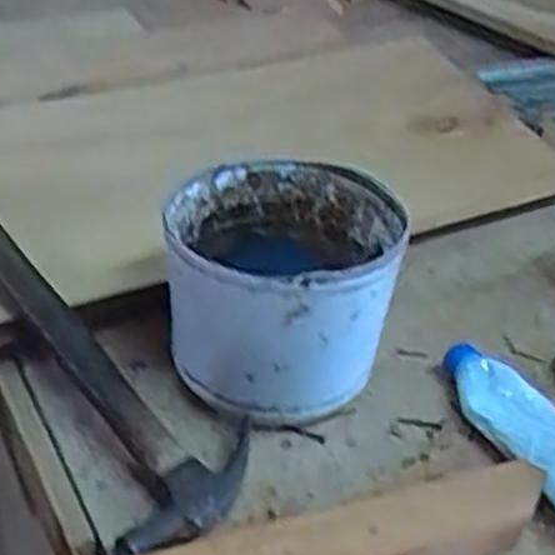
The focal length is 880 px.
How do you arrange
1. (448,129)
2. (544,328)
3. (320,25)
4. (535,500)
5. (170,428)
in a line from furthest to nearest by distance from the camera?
(320,25) → (448,129) → (544,328) → (170,428) → (535,500)

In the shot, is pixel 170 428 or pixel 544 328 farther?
pixel 544 328

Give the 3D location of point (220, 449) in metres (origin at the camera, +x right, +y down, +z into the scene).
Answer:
(-0.042, 0.128, 0.650)

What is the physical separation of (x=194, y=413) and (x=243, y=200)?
17.4 cm

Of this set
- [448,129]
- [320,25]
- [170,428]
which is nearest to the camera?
[170,428]

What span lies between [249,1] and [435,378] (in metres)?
0.741

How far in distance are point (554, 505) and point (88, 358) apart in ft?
1.166

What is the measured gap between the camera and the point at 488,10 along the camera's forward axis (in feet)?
4.080

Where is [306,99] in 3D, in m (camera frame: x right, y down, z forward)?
(0.037, -0.220, 1.094)

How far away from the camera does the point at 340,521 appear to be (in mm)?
555

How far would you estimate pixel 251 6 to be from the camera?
4.146ft

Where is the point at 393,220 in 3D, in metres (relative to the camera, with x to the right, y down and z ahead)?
(0.088, -0.043, 0.663)

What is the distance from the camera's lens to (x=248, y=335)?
23.81 inches

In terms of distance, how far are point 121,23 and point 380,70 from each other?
1.162ft

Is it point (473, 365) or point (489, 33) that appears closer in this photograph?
point (473, 365)

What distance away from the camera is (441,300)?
2.617 feet

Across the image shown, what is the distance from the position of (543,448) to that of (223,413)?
240 mm

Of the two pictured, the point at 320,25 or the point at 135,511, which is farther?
the point at 320,25

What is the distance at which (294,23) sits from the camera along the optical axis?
47.62 inches

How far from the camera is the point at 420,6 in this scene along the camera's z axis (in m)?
1.299

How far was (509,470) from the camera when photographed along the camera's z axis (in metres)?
0.612

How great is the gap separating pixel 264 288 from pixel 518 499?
225mm

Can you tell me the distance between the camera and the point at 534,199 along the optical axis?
0.931 meters
